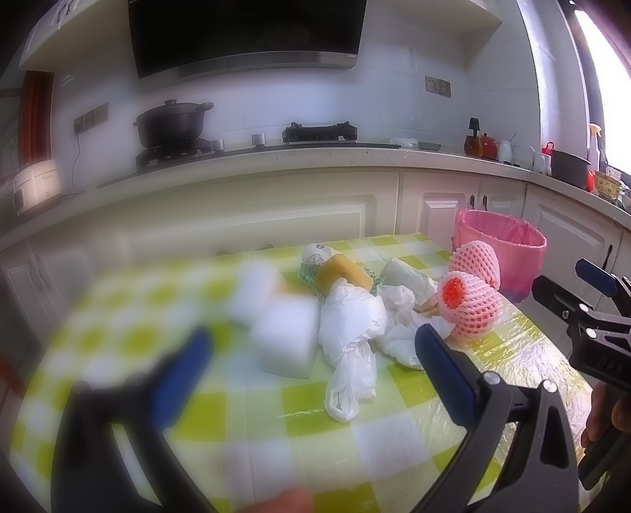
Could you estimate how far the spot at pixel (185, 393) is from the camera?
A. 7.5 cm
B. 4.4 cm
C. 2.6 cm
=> A. 7.5 cm
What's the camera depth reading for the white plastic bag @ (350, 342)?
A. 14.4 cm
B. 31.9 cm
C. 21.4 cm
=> C. 21.4 cm
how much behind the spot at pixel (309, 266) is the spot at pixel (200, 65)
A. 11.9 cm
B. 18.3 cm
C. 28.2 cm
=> C. 28.2 cm
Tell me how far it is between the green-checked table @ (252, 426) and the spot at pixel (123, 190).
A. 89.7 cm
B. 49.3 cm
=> B. 49.3 cm
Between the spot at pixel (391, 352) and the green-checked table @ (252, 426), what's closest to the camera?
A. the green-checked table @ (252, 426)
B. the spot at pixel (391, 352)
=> A. the green-checked table @ (252, 426)
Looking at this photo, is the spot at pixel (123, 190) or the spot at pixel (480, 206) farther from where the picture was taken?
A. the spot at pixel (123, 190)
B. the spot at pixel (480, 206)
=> B. the spot at pixel (480, 206)
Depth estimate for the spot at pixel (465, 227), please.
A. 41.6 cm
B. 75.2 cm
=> A. 41.6 cm
